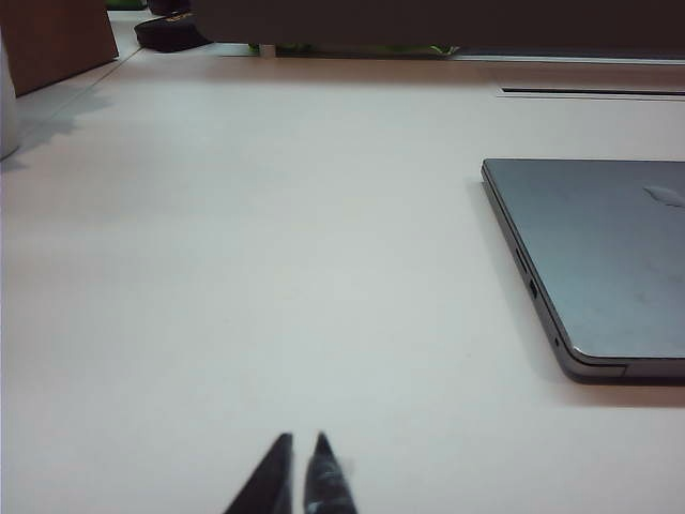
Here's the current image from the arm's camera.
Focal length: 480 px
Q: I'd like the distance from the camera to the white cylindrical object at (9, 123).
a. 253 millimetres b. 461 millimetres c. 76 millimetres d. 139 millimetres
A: b
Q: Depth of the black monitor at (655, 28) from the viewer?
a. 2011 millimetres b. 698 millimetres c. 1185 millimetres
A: b
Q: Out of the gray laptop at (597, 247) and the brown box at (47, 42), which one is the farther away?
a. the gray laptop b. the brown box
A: b
